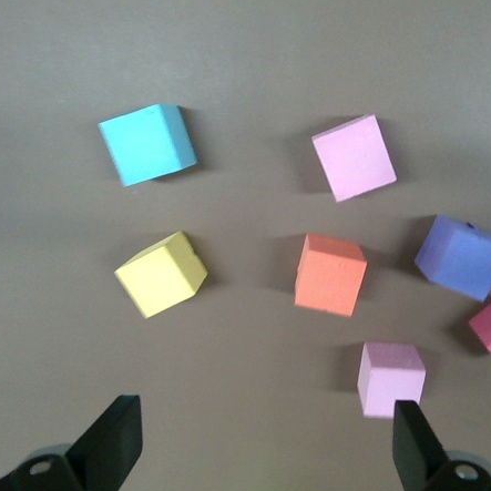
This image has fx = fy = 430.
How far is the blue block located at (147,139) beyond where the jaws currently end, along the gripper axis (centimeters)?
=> about 24.1 cm
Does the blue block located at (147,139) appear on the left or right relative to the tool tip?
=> left
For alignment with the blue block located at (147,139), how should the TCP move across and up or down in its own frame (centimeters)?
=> left by 12.4 cm; up by 15.2 cm
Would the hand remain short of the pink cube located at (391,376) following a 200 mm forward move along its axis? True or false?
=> true
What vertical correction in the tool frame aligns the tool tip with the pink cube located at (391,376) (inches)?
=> down by 3.6 in
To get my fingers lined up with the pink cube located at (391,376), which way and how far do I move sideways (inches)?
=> right by 4.5 in
